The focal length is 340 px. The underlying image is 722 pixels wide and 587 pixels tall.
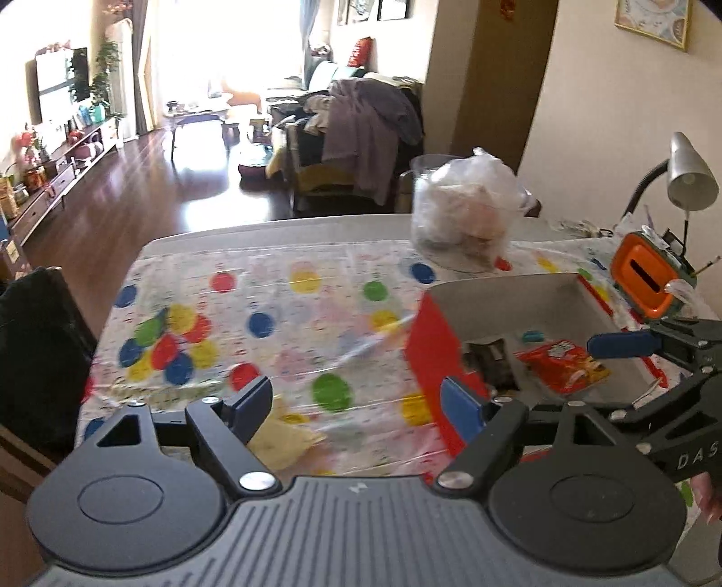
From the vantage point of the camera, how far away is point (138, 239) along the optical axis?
6.168 ft

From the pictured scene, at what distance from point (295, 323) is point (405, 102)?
1.808m

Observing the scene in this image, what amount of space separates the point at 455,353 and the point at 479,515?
271 millimetres

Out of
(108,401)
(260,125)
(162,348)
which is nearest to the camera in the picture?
(108,401)

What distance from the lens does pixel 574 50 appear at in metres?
0.775

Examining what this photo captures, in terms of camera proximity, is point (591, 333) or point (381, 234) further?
point (381, 234)

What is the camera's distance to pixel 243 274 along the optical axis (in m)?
0.515

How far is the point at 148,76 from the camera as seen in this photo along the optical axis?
10.088 ft

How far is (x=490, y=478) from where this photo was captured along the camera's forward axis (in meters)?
0.062

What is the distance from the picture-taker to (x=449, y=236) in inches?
22.54

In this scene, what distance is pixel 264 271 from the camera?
20.67 inches

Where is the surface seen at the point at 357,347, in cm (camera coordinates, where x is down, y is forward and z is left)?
(5.9, 43.1, 0.0)

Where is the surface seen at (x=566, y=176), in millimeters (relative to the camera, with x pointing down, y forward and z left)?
(-463, 1019, -777)

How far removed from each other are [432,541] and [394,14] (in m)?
2.917

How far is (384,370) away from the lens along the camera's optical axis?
410mm

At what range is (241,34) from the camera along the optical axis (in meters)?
3.123

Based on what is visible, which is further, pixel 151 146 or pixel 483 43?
pixel 151 146

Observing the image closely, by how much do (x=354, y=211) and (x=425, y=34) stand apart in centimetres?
131.3

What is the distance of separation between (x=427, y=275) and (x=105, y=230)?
2449 millimetres

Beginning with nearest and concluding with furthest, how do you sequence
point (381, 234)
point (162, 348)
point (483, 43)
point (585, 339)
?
point (162, 348)
point (585, 339)
point (381, 234)
point (483, 43)

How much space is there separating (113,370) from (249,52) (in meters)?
4.577

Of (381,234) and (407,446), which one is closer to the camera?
(407,446)

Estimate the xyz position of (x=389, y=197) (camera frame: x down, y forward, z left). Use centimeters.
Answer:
(-64.7, 202.7, -19.8)
